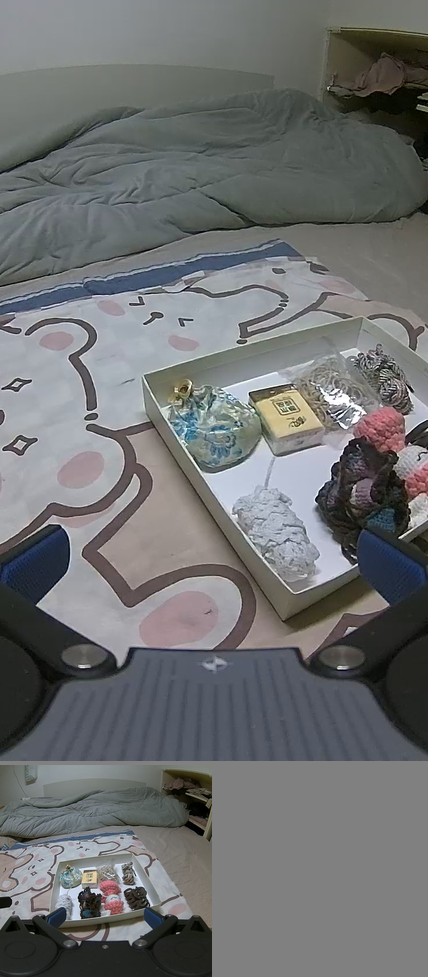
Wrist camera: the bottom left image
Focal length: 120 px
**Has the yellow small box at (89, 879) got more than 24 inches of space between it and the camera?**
no

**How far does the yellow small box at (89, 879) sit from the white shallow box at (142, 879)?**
I'd say 7.7 inches.

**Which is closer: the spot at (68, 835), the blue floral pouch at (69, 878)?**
Looks like the blue floral pouch at (69, 878).

